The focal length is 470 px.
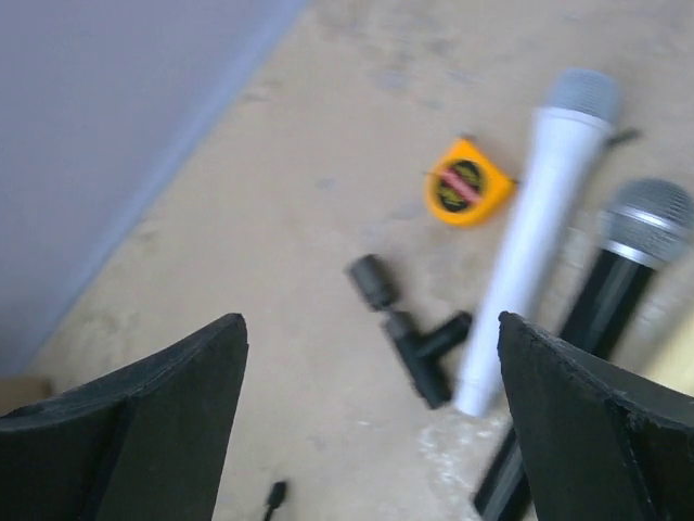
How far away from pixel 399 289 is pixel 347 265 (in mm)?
58

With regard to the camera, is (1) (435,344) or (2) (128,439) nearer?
(2) (128,439)

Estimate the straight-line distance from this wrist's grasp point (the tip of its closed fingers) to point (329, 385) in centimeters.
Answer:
27.8

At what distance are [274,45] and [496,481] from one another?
18.16 inches

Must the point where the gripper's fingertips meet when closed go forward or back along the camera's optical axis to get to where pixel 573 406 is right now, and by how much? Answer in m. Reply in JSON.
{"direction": "back", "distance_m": 0.059}

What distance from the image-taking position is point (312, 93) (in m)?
0.467

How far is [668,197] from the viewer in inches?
9.42

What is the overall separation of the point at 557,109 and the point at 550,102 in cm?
1.1

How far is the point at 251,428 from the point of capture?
0.462 m

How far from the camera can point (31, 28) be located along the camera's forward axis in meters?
0.427

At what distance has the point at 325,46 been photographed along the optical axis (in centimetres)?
46.4

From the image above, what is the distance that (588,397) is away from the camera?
0.084 metres

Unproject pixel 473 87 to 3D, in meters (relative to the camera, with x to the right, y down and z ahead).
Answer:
(0.099, -0.135, 0.364)

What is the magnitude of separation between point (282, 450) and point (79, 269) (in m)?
0.435

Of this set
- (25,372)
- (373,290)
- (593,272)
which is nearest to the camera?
(593,272)

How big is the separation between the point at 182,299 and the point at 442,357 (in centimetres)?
33.3

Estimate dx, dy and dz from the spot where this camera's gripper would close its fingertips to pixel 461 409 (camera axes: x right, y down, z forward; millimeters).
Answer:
(70, 73, 165)

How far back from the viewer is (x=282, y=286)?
459 millimetres

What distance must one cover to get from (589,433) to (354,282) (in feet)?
0.989

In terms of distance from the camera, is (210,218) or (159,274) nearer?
(210,218)

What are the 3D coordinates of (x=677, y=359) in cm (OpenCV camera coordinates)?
(18.2, 5.5, 24.5)

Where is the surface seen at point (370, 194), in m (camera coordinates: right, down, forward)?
(0.021, -0.057, 0.410)

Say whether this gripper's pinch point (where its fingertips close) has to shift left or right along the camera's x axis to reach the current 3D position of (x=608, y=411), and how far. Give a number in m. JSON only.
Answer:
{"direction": "right", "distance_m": 0.037}

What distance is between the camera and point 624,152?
294 millimetres

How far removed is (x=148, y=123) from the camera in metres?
0.554

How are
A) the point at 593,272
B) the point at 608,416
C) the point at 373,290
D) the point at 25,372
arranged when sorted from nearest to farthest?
1. the point at 608,416
2. the point at 593,272
3. the point at 373,290
4. the point at 25,372

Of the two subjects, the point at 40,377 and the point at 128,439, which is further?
the point at 40,377
